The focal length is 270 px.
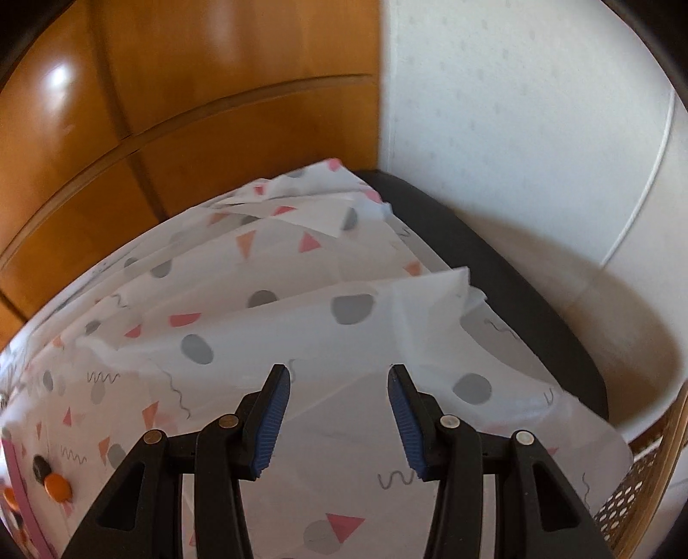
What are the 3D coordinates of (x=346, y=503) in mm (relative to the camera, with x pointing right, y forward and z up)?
(6, 148, -145)

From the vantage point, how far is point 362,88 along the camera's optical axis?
319 mm

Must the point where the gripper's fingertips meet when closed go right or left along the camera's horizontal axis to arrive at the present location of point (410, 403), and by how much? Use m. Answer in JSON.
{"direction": "right", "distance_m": 0.025}

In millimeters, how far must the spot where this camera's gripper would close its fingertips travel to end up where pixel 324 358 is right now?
69

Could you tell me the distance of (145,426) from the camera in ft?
0.582

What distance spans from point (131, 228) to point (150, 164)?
102 millimetres

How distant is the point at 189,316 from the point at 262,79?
0.309 metres

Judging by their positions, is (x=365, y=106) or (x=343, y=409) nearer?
(x=343, y=409)

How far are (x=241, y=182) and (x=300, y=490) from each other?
38.5 centimetres

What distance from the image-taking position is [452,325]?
0.217 meters

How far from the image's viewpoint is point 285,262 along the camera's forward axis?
27.5cm

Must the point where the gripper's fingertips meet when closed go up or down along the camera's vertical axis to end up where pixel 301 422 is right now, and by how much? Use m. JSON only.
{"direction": "down", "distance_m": 0.056}

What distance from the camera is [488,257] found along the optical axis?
288mm

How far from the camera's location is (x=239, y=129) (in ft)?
0.939

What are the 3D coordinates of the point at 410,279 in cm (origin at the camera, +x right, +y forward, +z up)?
(5.1, 18.4, 1.4)

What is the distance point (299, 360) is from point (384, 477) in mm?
110

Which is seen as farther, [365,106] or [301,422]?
[365,106]

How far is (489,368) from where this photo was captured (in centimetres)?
17.7

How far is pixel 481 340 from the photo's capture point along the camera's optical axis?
0.726ft

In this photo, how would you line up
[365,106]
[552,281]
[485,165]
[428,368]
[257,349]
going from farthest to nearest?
[365,106] > [485,165] > [552,281] > [257,349] > [428,368]

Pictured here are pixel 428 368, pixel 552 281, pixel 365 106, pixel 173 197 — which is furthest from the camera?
pixel 365 106

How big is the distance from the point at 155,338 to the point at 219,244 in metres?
0.121

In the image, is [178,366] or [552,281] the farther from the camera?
[552,281]

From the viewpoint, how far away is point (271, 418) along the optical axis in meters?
0.088

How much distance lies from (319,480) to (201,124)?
40.3cm

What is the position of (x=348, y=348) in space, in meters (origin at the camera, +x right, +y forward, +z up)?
(0.008, 0.194, -0.036)

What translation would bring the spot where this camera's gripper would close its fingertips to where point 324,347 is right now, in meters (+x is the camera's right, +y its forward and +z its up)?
(-0.012, 0.065, 0.001)
